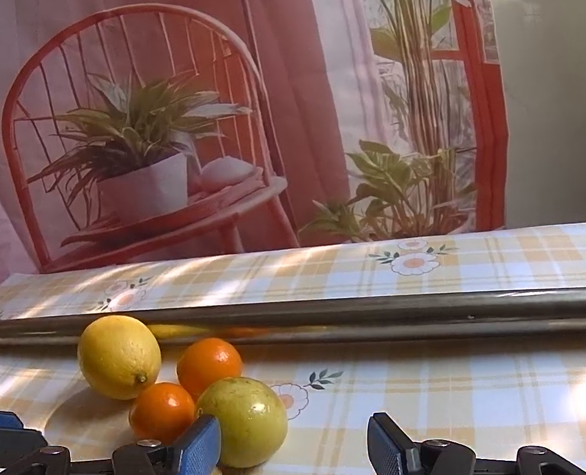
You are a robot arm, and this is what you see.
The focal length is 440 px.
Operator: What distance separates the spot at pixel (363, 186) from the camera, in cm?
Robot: about 80.3 centimetres
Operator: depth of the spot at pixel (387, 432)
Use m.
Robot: about 0.113 metres
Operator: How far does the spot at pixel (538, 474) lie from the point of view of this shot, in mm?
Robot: about 66 millimetres
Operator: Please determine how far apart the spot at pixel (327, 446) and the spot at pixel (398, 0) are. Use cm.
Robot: about 73.8 centimetres
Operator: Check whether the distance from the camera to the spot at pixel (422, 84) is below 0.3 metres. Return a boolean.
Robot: false
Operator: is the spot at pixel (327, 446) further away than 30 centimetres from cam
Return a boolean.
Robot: false
